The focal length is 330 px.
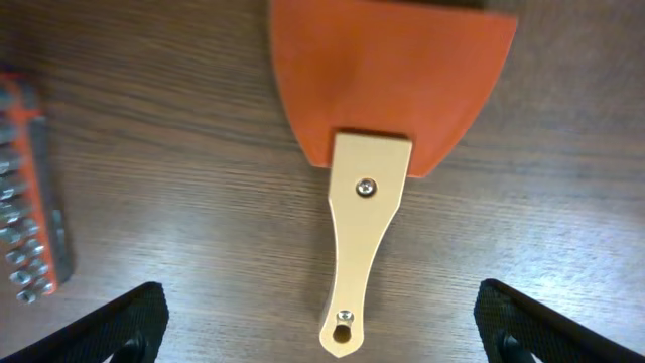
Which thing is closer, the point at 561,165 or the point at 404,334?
the point at 561,165

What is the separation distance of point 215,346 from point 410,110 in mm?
185

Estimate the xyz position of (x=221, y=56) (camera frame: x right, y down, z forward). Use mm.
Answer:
(-47, -58, 150)

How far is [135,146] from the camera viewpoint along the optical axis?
0.166 metres

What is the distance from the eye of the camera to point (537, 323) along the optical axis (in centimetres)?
6.9

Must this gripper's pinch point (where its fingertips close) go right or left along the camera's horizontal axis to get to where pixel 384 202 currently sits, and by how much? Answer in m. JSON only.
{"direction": "right", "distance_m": 0.029}

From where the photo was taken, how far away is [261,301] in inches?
7.65

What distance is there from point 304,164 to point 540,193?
0.395ft

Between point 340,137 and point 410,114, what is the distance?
32 millimetres

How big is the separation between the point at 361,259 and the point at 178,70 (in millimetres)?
126

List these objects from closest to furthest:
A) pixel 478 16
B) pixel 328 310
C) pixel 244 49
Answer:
pixel 478 16, pixel 244 49, pixel 328 310

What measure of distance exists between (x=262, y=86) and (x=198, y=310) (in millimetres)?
139

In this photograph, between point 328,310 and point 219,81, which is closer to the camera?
point 219,81

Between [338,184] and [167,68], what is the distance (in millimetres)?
96

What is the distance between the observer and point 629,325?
0.619 feet

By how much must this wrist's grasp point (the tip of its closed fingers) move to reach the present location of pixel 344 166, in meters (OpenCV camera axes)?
(0.010, -0.041, 0.051)

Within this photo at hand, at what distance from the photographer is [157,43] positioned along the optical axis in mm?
149

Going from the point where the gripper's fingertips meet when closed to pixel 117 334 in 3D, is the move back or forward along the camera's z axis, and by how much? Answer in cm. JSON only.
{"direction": "back", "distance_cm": 2.2}

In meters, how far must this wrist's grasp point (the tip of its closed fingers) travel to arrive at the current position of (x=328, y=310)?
0.088

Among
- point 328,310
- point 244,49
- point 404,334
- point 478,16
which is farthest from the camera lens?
point 404,334

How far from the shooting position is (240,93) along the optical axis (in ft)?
0.507

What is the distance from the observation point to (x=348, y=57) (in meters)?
0.134

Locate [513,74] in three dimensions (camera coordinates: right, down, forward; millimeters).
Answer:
(86, -49, 147)

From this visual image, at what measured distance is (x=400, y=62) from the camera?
13.3 centimetres

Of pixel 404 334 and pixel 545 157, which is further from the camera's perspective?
pixel 404 334

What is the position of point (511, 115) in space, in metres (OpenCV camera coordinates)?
(0.088, -0.032, 0.153)

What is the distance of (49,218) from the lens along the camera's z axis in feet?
0.571
